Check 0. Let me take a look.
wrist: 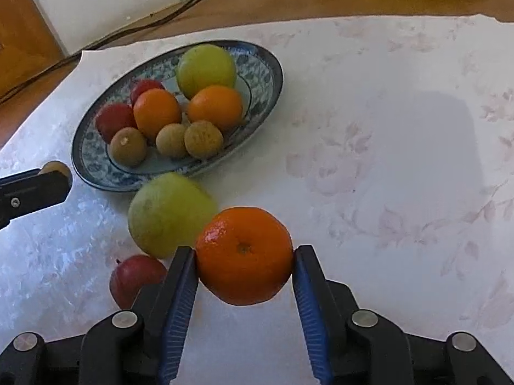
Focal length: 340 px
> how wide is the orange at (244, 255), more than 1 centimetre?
Yes.
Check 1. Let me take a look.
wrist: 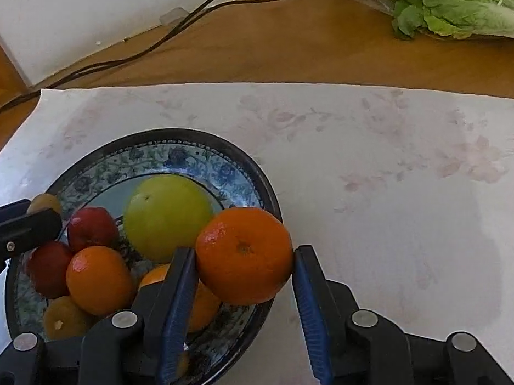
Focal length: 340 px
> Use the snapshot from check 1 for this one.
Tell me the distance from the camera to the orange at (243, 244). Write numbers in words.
Eleven centimetres.
